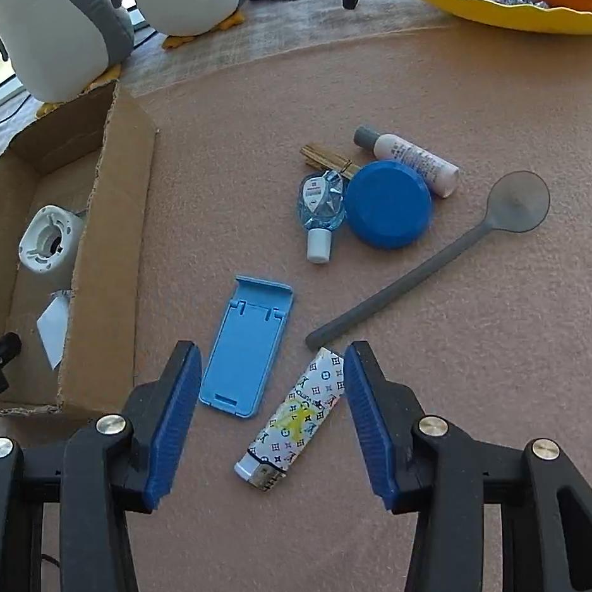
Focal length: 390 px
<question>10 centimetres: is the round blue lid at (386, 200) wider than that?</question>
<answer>no</answer>
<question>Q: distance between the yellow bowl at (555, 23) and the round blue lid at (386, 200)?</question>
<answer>21.3 centimetres</answer>
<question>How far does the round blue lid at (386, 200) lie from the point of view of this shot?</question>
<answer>20.5 centimetres</answer>
